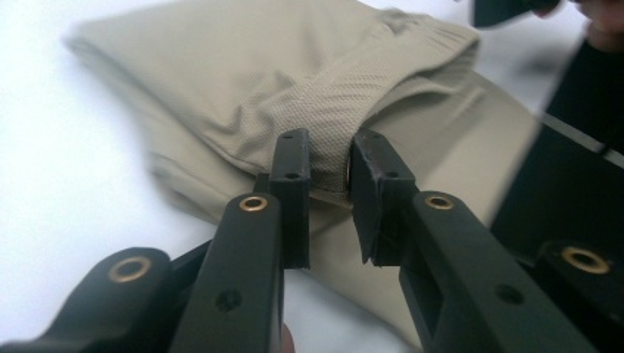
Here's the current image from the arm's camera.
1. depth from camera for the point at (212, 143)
Its depth is about 0.136 m.
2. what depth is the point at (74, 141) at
About 0.143 m from the camera.
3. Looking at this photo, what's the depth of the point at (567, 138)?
Approximately 0.205 m.
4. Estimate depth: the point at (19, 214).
Depth: 0.122 m.
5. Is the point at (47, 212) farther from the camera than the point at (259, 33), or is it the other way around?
The farther one is the point at (259, 33).
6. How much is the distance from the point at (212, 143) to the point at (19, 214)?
That's roughly 0.077 m.
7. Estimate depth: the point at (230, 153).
Looks like 0.134 m.
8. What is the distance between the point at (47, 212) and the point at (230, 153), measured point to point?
0.074 m or so.
